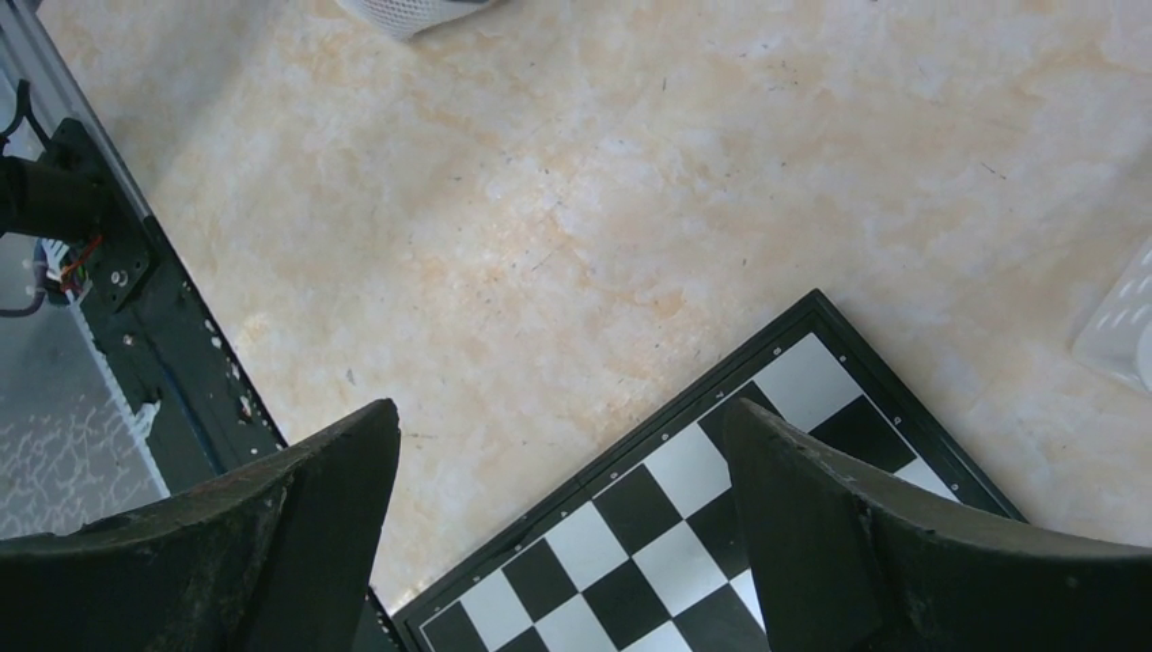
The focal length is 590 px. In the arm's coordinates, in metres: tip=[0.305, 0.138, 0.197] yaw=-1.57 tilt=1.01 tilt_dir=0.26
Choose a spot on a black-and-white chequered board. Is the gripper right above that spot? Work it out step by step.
Black-and-white chequered board: pixel (625, 577)
Where the gripper would land: (684, 396)
Offset right in the picture ~ -0.032 m
Offset up in the picture ~ -0.096 m
Picture right, in the arm's axes = (cos(yaw), sin(yaw)) = (cos(-1.57), sin(-1.57)) = (0.001, -1.000)
Picture up, in the arm's axes = (-sin(yaw), cos(yaw)) = (1.000, 0.001)
Move = offset right * picture right + offset up * picture up = -0.032 * (0.001, -1.000) + (-0.096) * (1.000, 0.001) = (-0.096, 0.032) m
Goal = tip + move = (0.305, 0.138) + (-0.096, 0.032) = (0.209, 0.170) m
Length of the move = sqrt((-0.096)**2 + 0.032**2) = 0.101 m
Lined up (within 0.02 m)? 0.101 >= 0.02, so no
